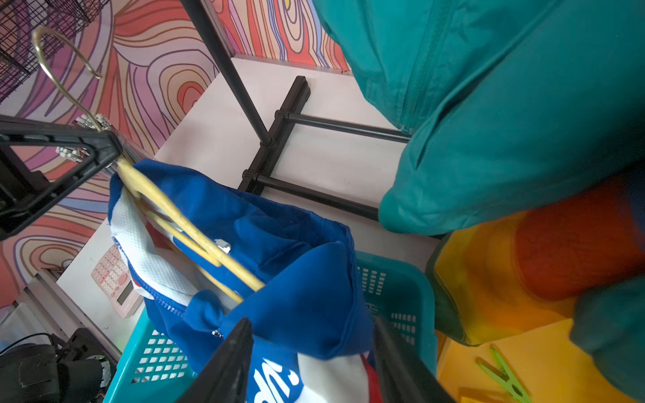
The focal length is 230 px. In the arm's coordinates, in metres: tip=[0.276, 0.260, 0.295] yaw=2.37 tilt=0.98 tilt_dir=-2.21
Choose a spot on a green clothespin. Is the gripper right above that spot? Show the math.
Green clothespin: at (509, 382)
Spot straight below the gripper: (348, 334)
Gap right in the picture ≈ 0.192 m
Gap up in the picture ≈ -0.046 m
Picture right, in the arm's axes = (cos(yaw), sin(yaw)) = (cos(2.37), sin(2.37)) = (-0.717, 0.697)
Picture up, in the arm's axes = (-sin(yaw), cos(yaw)) = (-0.697, -0.717)
Move = gap right × picture right + gap up × picture up = 0.192 × (-0.717, 0.697) + (-0.046) × (-0.697, -0.717) = (-0.106, 0.167) m
Target = tip + move = (0.276, 0.260) + (-0.106, 0.167) = (0.170, 0.427) m
Distance to move = √((-0.106)² + 0.167²) = 0.198 m
Lined up (within 0.02 m)? 0.198 ≥ 0.02, so no
